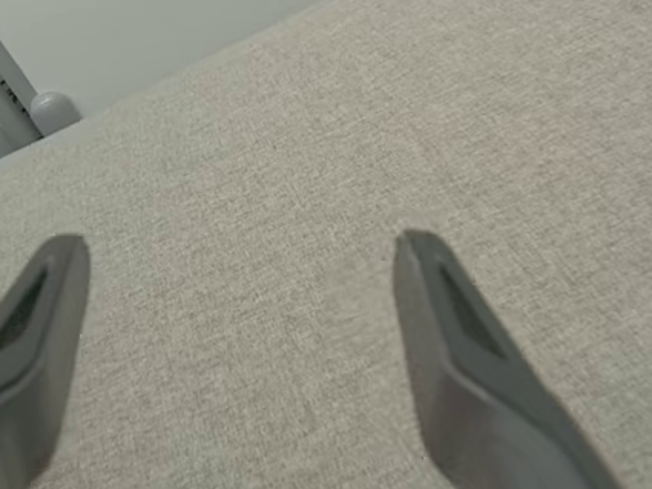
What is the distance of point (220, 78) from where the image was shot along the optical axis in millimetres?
334

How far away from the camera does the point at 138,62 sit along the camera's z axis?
66.9 centimetres

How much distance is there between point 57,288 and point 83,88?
631 mm

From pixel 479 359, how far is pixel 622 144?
163 millimetres

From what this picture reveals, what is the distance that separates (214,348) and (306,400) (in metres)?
0.035

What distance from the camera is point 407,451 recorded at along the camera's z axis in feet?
0.597

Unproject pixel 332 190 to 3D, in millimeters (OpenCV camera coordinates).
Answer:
(2, -18, 251)

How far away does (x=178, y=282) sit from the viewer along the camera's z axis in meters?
0.243

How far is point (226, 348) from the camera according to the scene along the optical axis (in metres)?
0.217

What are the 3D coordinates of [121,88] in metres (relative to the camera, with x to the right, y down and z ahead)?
(-0.191, -0.147, 0.683)

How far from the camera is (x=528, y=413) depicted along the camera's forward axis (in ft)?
0.266

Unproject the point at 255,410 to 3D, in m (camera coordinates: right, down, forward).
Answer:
(-0.019, 0.043, 0.200)

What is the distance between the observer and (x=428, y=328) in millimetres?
94

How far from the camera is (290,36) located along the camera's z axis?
1.156 ft

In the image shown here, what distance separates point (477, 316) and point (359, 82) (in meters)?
0.213

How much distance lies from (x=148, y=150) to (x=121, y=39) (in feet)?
1.264

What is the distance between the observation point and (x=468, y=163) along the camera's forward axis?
24.2 centimetres
